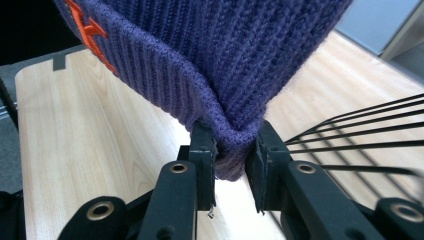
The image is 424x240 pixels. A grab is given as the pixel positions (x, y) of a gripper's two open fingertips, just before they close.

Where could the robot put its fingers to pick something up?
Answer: [[367, 112], [398, 156]]

